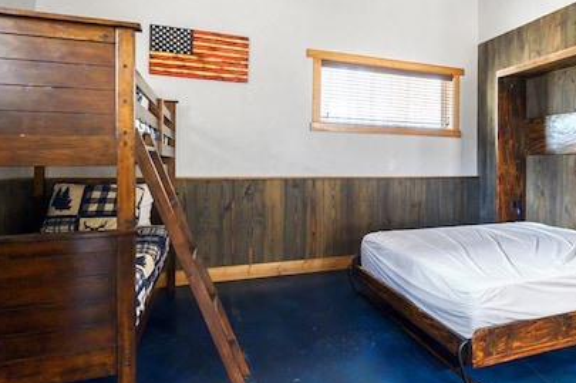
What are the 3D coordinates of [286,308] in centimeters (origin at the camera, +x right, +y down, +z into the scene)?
(2, 87, 287)

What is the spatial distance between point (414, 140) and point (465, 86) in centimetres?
99

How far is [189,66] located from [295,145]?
1215mm

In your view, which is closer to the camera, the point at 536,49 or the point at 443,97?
the point at 536,49

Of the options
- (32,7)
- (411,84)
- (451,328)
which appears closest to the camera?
(451,328)

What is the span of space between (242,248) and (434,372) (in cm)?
209

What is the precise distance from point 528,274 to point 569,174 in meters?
1.97

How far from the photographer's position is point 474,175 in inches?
162

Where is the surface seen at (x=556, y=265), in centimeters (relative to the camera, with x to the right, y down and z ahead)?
(156, 43, 194)

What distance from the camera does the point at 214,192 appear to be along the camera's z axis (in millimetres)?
3489

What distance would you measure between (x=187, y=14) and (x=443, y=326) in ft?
10.7

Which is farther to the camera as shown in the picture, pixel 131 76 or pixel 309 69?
pixel 309 69

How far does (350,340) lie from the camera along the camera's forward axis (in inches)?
91.1

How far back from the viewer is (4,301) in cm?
149

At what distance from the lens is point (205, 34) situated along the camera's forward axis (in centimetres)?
334

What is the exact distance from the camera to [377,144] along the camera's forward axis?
12.5ft

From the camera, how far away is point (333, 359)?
212cm

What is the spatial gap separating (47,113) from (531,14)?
418cm

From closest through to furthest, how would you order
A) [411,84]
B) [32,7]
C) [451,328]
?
[451,328]
[32,7]
[411,84]

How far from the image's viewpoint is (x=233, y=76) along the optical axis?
135 inches

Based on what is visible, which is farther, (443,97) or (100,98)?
(443,97)

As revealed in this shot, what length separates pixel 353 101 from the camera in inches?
148

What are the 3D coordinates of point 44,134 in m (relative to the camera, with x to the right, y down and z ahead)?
(-0.87, -0.22, 1.44)
